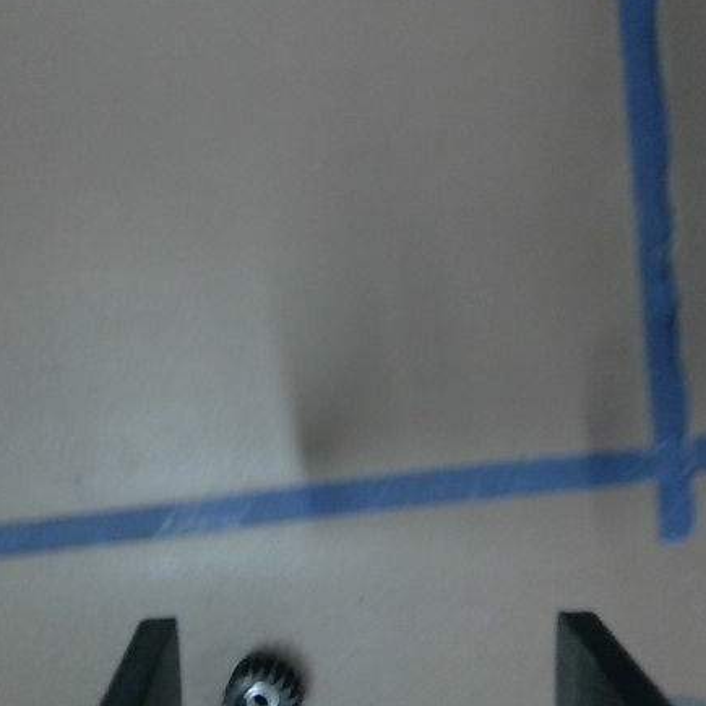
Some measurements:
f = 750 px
fingertips to the small black bearing gear: 72 mm
